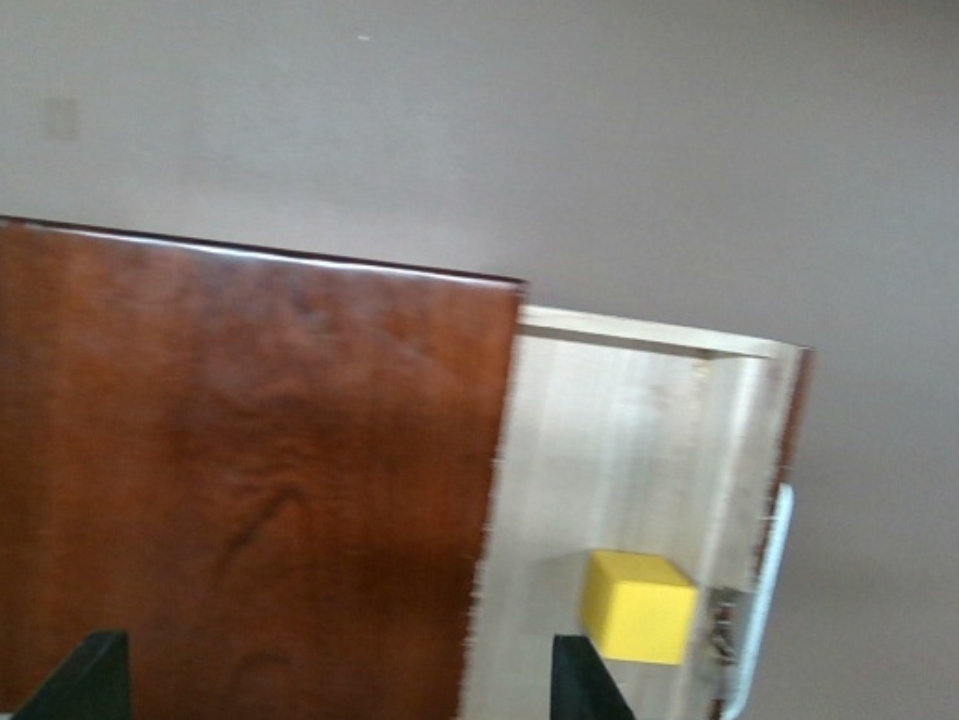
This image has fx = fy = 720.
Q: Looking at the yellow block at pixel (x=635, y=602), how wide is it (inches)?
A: It's about 2.6 in across.
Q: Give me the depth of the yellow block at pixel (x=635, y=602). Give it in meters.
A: Approximately 0.416 m.
